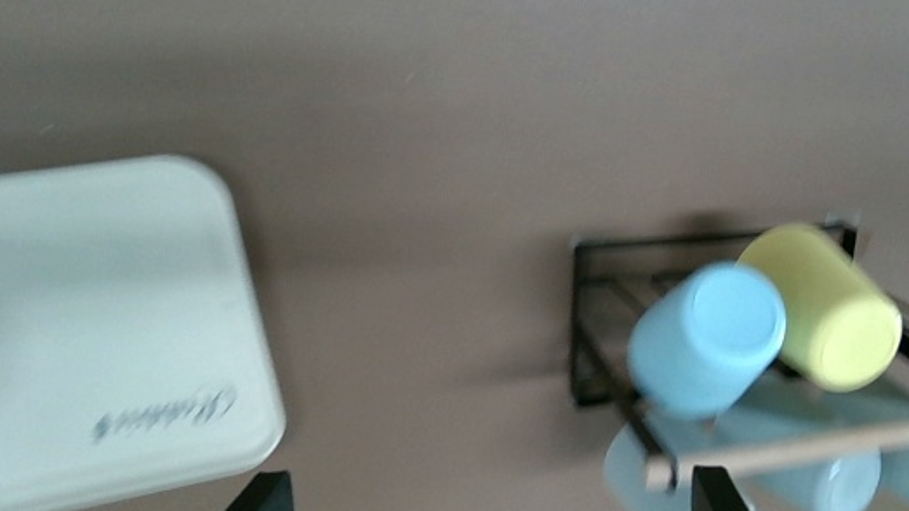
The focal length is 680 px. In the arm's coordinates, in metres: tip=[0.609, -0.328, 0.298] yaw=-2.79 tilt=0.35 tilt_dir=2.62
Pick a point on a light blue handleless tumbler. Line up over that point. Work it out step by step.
Light blue handleless tumbler: at (701, 345)
Where the gripper would land: (414, 168)
Error right in the image ≈ 0.129 m
Error up in the image ≈ -0.063 m
Image right, in the arm's axes = (cos(yaw), sin(yaw)) = (cos(-2.79), sin(-2.79)) = (-0.939, -0.344)
Image up, in the arm's axes = (-sin(yaw), cos(yaw)) = (0.344, -0.939)
Move = error right * image right + error up * image up = 0.129 * (-0.939, -0.344) + (-0.063) * (0.344, -0.939) = (-0.143, 0.015) m
New position = tip + move = (0.609, -0.328) + (-0.143, 0.015) = (0.466, -0.313) m
Distance to move = sqrt((-0.143)^2 + 0.015^2) = 0.144 m
Lined up already (within 0.02 m)? 0.144 >= 0.02, so no
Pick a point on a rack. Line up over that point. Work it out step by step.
Rack: at (621, 275)
Where the gripper would land: (414, 168)
Error right in the image ≈ 0.144 m
Error up in the image ≈ -0.093 m
Image right, in the arm's axes = (cos(yaw), sin(yaw)) = (cos(-2.79), sin(-2.79)) = (-0.939, -0.344)
Image up, in the arm's axes = (-sin(yaw), cos(yaw)) = (0.344, -0.939)
Move = error right * image right + error up * image up = 0.144 * (-0.939, -0.344) + (-0.093) * (0.344, -0.939) = (-0.167, 0.038) m
New position = tip + move = (0.609, -0.328) + (-0.167, 0.038) = (0.442, -0.290) m
Distance to move = sqrt((-0.167)^2 + 0.038^2) = 0.171 m
Lined up already (within 0.02 m)? 0.171 >= 0.02, so no
